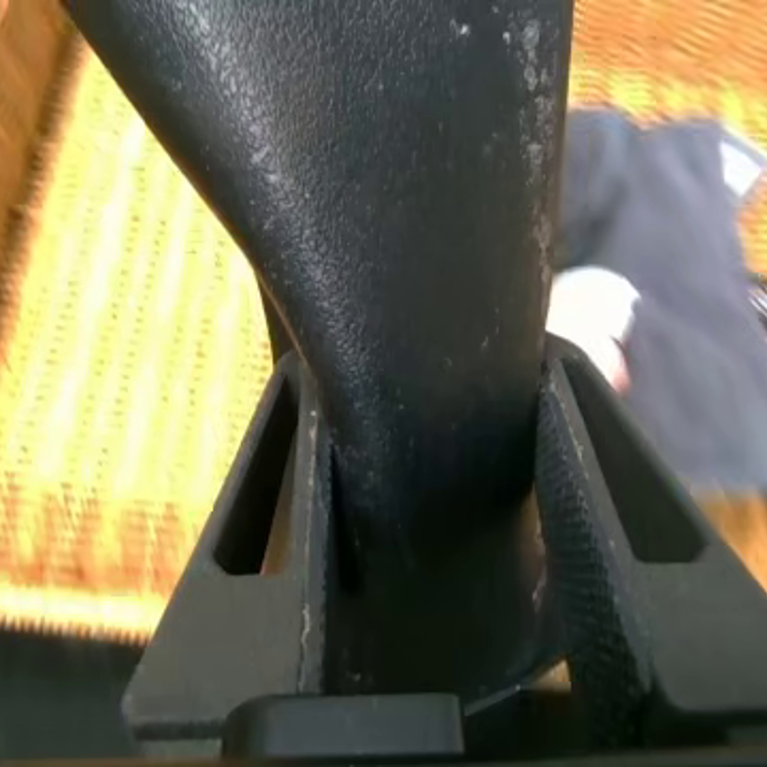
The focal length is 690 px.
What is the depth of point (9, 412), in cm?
27.9
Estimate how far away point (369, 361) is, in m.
0.092
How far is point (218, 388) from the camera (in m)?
0.288
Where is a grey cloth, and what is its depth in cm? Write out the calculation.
Position in the image: (650, 203)
Edges: (626, 117), (710, 491)
Size in the image = √((710 - 626)² + (491 - 117)²) = 383 px
Real size ≈ 15.8 cm
Depth = focal length × real size / size in the image = 690 × 15.8 / 383 = 28.5 cm
